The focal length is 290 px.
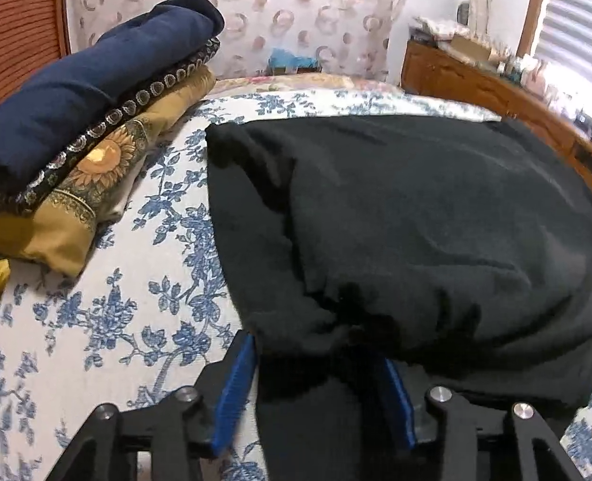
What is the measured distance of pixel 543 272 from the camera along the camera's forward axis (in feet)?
0.422

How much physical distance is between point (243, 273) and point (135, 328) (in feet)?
0.211

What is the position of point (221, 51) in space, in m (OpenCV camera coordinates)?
(-0.524, -1.288, 1.638)

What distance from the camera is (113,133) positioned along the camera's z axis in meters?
0.177

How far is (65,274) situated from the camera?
13.5cm

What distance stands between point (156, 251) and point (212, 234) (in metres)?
0.037

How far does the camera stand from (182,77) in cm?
24.8

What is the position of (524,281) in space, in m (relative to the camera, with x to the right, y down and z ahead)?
(0.117, 0.019, 0.115)

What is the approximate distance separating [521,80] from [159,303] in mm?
2070

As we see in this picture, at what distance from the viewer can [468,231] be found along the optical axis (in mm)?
163

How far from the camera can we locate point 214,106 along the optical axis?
32.1 centimetres

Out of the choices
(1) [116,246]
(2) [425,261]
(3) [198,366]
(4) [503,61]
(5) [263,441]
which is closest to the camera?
(5) [263,441]

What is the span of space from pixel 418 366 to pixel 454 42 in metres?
2.115

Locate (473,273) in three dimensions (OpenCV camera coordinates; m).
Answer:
(0.079, 0.014, 0.112)

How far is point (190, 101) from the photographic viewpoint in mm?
274

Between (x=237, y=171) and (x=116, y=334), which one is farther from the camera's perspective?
(x=237, y=171)

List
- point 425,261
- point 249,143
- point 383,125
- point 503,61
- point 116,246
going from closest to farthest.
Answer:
point 425,261 → point 116,246 → point 249,143 → point 383,125 → point 503,61

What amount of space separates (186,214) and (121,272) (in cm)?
5.8

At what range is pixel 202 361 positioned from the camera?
119mm

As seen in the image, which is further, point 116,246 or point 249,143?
point 249,143

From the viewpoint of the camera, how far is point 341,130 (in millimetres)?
247

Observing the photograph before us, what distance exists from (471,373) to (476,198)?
0.135m

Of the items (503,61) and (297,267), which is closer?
(297,267)
